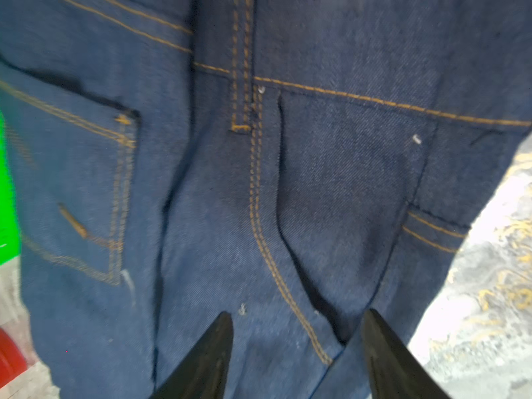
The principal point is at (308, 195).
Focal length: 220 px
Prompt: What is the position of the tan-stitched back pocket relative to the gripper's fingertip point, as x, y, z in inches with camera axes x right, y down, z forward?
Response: -4.7, -3.1, 1.0

